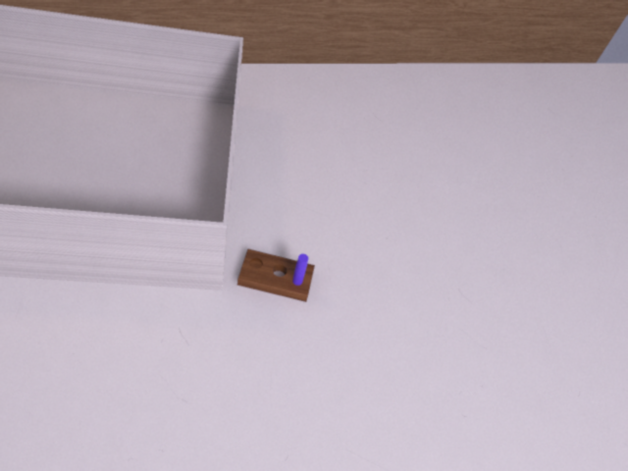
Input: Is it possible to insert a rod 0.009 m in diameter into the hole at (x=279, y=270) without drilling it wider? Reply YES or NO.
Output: YES
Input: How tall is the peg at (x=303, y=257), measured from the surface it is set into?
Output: about 0.039 m
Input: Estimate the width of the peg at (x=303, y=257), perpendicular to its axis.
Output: about 0.010 m
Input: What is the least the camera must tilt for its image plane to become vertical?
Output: about 50 degrees
